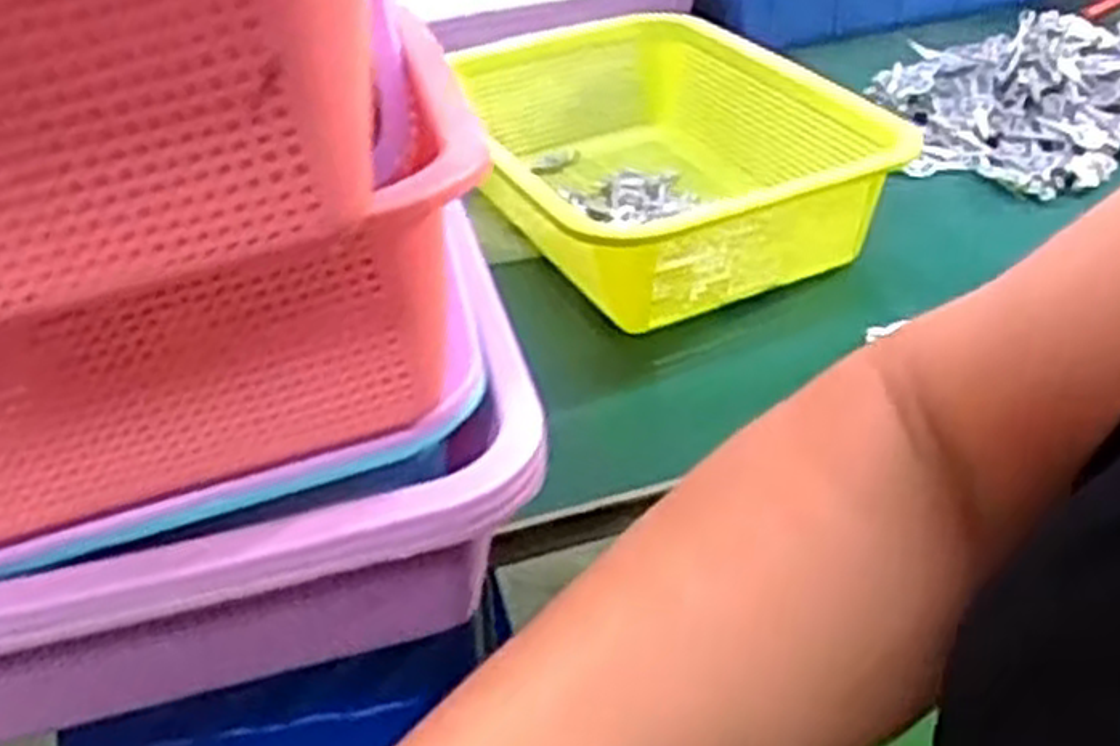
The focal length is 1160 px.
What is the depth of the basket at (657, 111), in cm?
67.5
